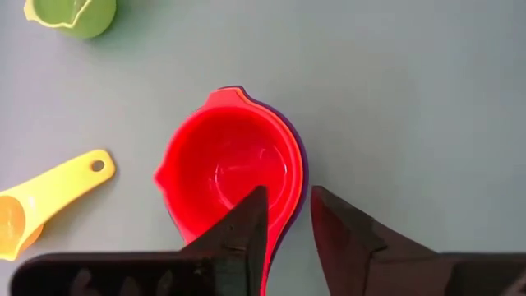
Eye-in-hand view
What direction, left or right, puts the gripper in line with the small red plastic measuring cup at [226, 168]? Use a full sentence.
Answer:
The lateral correction needed for the small red plastic measuring cup at [226, 168] is to the left.
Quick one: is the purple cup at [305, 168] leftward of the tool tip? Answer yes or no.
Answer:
No.
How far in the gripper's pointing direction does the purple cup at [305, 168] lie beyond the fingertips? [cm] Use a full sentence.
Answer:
The along-axis distance from the fingertips to the purple cup at [305, 168] works out to 2.8cm.
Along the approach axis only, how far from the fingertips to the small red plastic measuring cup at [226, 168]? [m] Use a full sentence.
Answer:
The axial distance from the jaws to the small red plastic measuring cup at [226, 168] is 0.059m.
